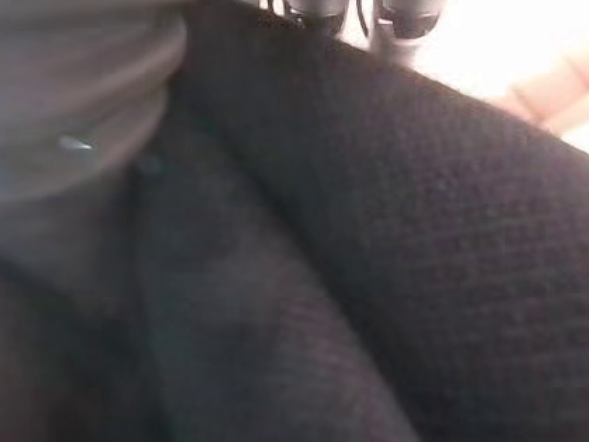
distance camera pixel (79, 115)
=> about 6.1 centimeters
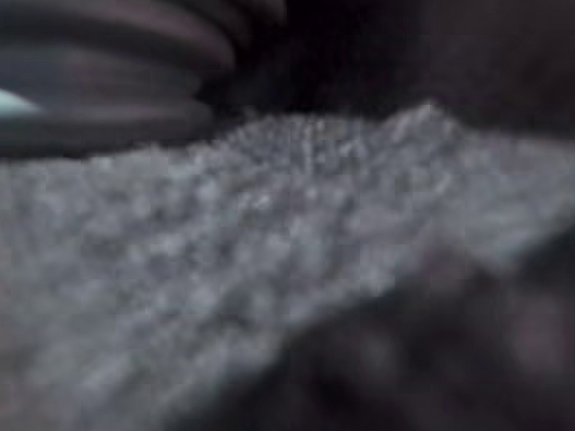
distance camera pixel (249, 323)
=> about 6.3 centimeters
